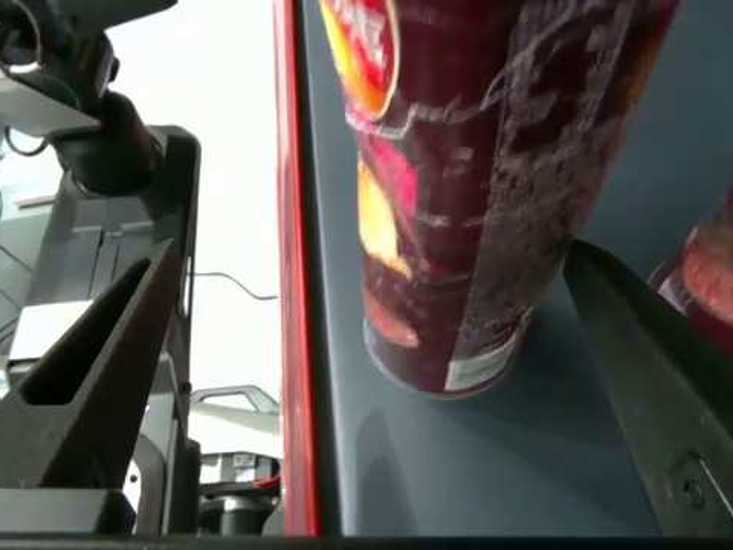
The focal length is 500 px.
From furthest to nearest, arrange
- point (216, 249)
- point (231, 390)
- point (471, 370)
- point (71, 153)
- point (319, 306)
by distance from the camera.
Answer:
point (216, 249) > point (231, 390) > point (71, 153) > point (319, 306) > point (471, 370)

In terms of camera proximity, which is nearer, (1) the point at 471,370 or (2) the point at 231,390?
(1) the point at 471,370

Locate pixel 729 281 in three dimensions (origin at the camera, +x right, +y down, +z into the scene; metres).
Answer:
(0.116, 0.002, 0.167)

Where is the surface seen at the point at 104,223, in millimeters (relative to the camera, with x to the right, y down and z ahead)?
(-252, -49, 462)

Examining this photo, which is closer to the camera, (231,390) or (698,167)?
(698,167)

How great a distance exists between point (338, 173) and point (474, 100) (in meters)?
0.190

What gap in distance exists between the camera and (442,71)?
0.227 feet

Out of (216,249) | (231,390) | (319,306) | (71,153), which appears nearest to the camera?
(319,306)

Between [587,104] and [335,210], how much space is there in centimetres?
17.5

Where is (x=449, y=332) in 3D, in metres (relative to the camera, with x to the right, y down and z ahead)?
(0.023, 0.016, 0.140)

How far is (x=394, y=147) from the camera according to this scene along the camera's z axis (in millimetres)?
85

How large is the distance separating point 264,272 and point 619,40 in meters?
1.271

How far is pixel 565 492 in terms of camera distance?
18.4cm

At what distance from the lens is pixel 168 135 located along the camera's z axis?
0.508 m

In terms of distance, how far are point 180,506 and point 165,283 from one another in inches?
13.45

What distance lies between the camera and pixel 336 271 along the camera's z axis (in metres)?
0.230

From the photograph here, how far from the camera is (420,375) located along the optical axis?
0.174 metres

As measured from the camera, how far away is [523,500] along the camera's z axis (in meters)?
0.184

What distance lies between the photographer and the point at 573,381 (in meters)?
0.205

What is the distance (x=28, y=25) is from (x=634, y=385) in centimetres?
42.2

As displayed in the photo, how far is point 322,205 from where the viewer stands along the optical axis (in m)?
0.246

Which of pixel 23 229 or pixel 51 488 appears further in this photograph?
pixel 23 229

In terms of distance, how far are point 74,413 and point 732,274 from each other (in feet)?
0.614
